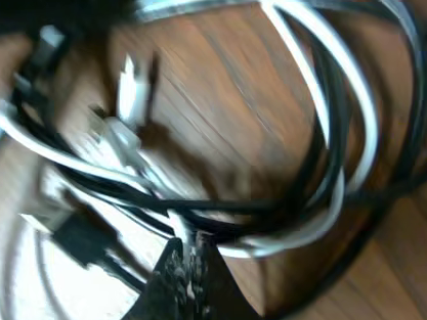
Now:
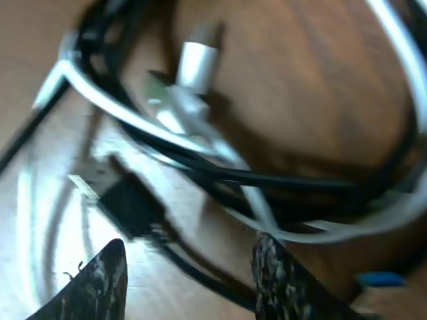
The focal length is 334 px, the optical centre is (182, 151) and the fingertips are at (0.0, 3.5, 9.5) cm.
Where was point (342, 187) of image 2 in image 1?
[260, 208]
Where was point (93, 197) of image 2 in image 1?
[45, 232]
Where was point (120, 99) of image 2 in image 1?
[56, 146]
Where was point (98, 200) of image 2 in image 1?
[48, 235]
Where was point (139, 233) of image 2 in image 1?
[93, 260]
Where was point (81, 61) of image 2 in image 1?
[16, 114]
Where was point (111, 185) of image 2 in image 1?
[62, 219]
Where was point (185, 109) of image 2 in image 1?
[122, 144]
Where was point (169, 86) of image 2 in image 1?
[106, 123]
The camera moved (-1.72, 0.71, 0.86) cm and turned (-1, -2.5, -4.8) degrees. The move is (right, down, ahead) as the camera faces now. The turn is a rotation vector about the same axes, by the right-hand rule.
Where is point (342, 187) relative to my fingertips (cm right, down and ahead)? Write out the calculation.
In image 1: (260, 208)
Lens distortion: small
Without the rotation = (260, 208) rotated by (1, 2.5, 4.8) degrees = (270, 210)
Shift in x = 270 - 342 = -72 px
Pixels from centre = 270 - 182 = 88 px
Depth = (focal length * move right - pixels from centre * move ahead) / shift = (334 * (-1.72) - 88 * 0.86) / (-72) = (-574.48 - 75.68) / (-72) = -650.16 / (-72) = 9.0 cm
Right of the camera = (x - centre x) * depth / focal length = (342 - 182) * 9.0 / 334 = 4.3 cm
Down from the camera = (y - centre y) * depth / focal length = (187 - 151) * 9.0 / 334 = 1.0 cm
From the fingertips = (right, down, depth) - fingertips = (4.3, 1.0, 9.0) - (0.0, 3.5, 9.5) = (4.3, -2.5, -0.5) cm
Between the fingers? no
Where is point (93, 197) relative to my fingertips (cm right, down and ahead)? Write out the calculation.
In image 1: (45, 232)
Lens distortion: small
Without the rotation = (45, 232) rotated by (1, 2.5, 4.8) degrees = (56, 214)
Shift in x = 56 - 93 = -37 px
Pixels from centre = 56 - 182 = -126 px
Depth = (focal length * move right - pixels from centre * move ahead) / shift = (334 * (-1.72) - (-126) * 0.86) / (-37) = (-574.48 - (-108.36)) / (-37) = -466.12 / (-37) = 12.6 cm
Right of the camera = (x - centre x) * depth / focal length = (93 - 182) * 12.6 / 334 = -3.4 cm
Down from the camera = (y - centre y) * depth / focal length = (197 - 151) * 12.6 / 334 = 1.7 cm
From the fingertips = (right, down, depth) - fingertips = (-3.4, 1.7, 12.6) - (0.0, 3.5, 9.5) = (-3.4, -1.8, 3.1) cm
Between the fingers? no
